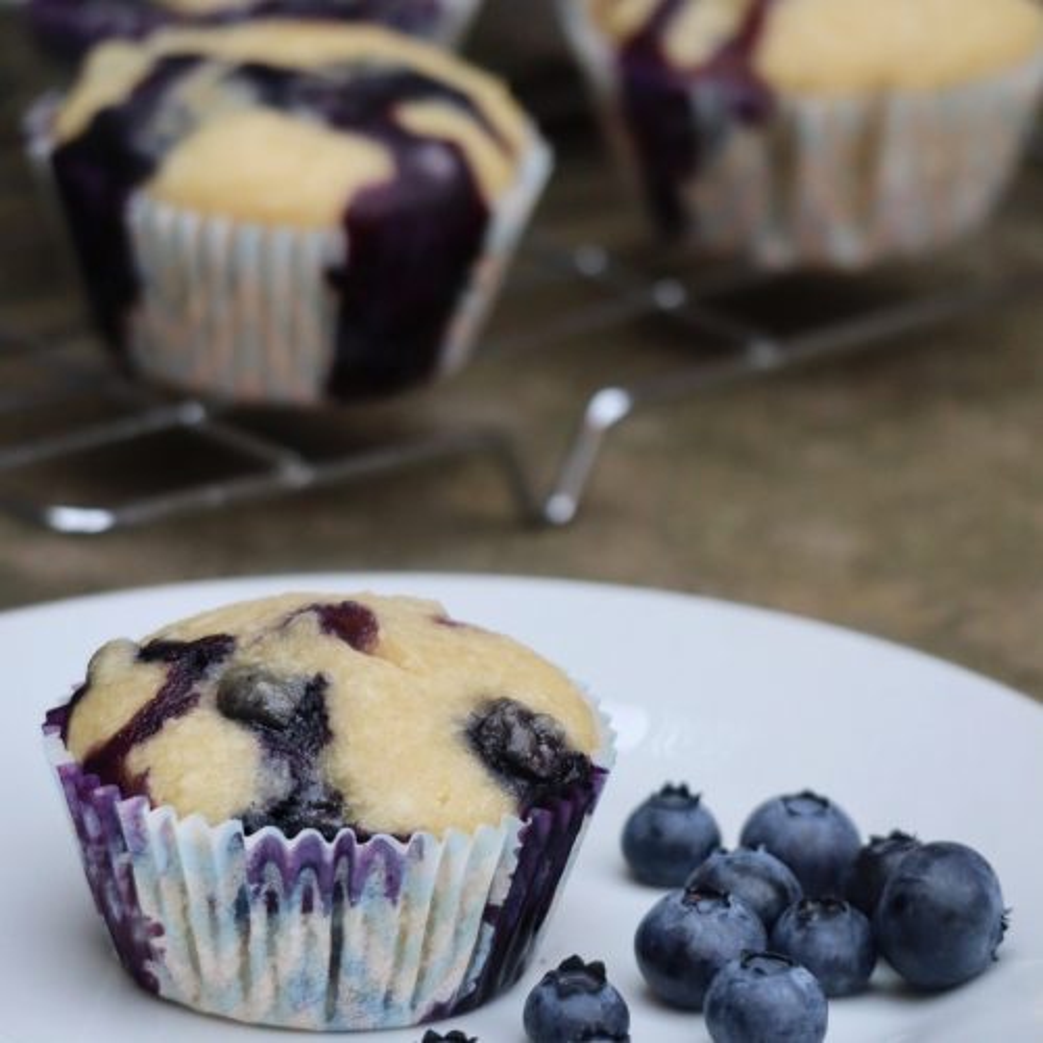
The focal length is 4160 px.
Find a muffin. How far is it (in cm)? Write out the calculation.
Pixel: (328, 808)
Endpoints: (69, 804), (591, 808)
Apparent size = sqrt((591 - 69)^2 + (808 - 804)^2) = 522 px
Physical size: about 6.2 cm
Distance = focal length * physical size / apparent size = 4160 * 6.2 / 522 = 49.4 cm
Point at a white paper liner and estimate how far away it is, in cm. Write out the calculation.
Pixel: (311, 908)
Endpoints: (94, 895), (545, 912)
Apparent size = sqrt((545 - 94)^2 + (912 - 895)^2) = 451 px
Physical size: about 5.4 cm
Distance = focal length * physical size / apparent size = 4160 * 5.4 / 451 = 49.8 cm
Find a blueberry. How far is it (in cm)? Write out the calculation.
Pixel: (941, 916)
Endpoints: (927, 987), (954, 845)
Apparent size = sqrt((954 - 927)^2 + (987 - 845)^2) = 145 px
Physical size: about 1.7 cm
Distance = focal length * physical size / apparent size = 4160 * 1.7 / 145 = 48.8 cm
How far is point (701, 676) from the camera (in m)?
0.558
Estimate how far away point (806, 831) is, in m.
0.521
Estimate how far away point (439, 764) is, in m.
0.492
